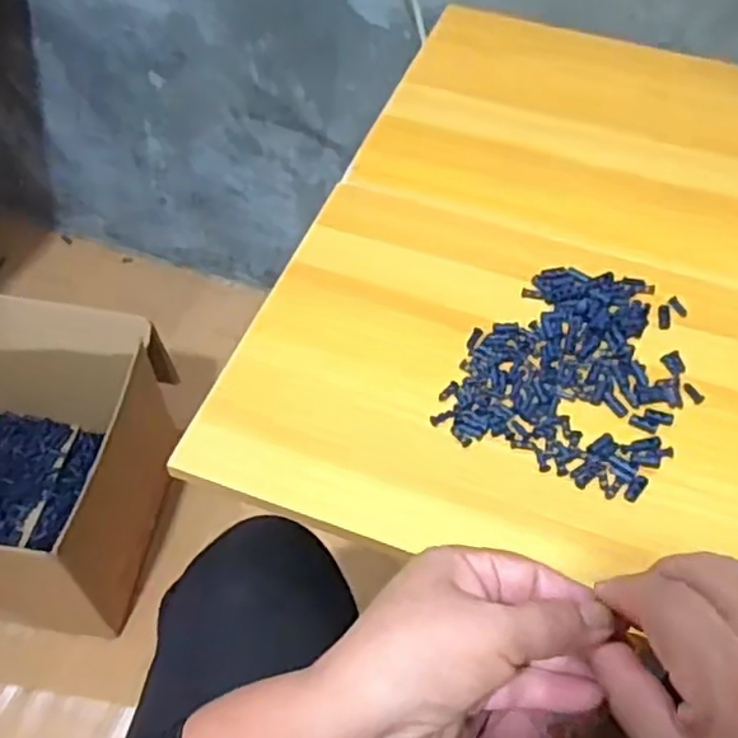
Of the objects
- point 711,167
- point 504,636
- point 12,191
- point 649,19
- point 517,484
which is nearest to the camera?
point 504,636

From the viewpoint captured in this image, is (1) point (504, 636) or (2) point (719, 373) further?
(2) point (719, 373)

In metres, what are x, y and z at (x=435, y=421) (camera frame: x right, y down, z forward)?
(0.045, 0.038, 0.517)

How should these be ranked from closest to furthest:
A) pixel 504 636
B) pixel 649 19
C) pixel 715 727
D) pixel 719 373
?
pixel 715 727
pixel 504 636
pixel 719 373
pixel 649 19

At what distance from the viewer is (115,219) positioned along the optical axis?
1.28m

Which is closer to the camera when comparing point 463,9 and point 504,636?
point 504,636

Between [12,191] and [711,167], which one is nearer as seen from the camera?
[711,167]

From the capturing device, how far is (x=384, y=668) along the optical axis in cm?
26.0

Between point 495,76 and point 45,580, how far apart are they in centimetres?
79.8

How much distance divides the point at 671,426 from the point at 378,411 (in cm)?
19.4

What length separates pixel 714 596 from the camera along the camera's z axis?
0.880 ft

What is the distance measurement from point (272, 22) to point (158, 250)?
1.540ft

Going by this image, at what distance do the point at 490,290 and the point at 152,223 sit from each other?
821 mm

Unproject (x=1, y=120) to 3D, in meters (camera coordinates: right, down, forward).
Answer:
(-0.601, -0.400, 1.294)

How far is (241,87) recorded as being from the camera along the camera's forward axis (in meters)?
1.02

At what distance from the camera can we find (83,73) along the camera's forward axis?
1110 millimetres

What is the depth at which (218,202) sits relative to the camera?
1.20m

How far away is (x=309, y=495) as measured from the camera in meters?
0.49

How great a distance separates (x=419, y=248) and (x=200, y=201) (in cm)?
70.2

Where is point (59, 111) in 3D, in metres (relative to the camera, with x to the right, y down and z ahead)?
(-0.455, -0.371, 1.163)

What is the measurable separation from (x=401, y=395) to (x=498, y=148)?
0.30 meters

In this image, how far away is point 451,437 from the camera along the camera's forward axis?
511mm

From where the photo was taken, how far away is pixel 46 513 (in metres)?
0.99
